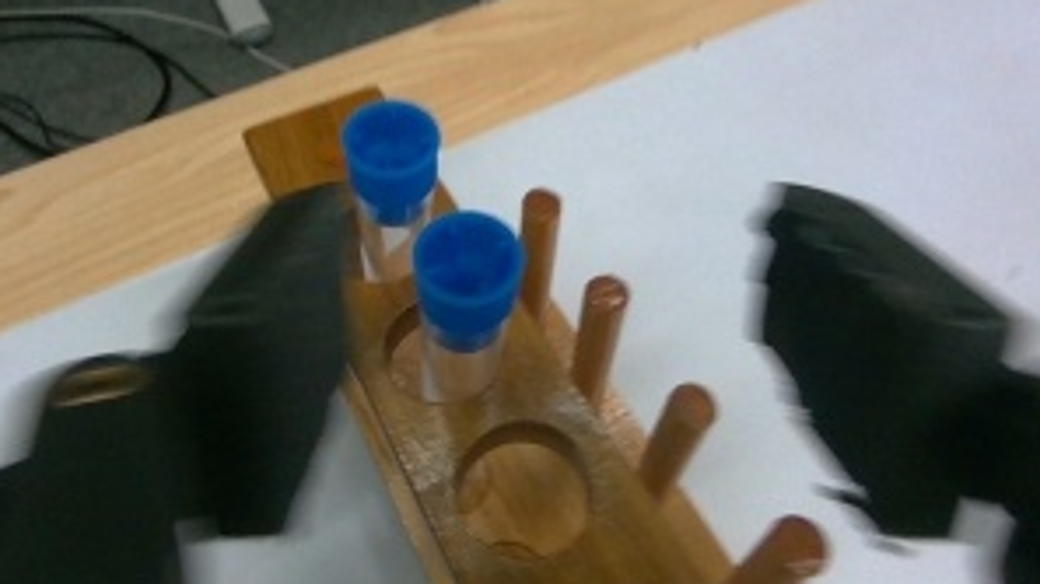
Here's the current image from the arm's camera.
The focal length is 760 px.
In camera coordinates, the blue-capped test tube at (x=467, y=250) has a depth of 11 centimeters.
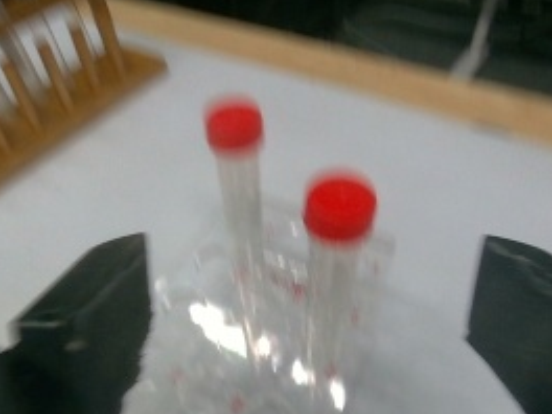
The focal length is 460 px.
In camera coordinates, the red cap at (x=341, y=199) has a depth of 13 centimeters.
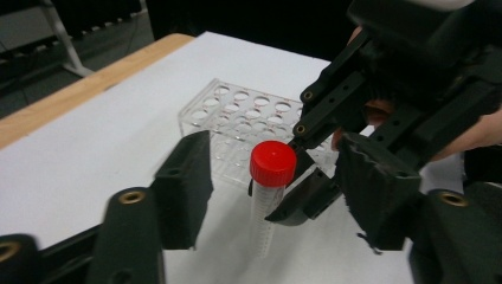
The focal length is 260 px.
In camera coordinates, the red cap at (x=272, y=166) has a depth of 11 centimeters.
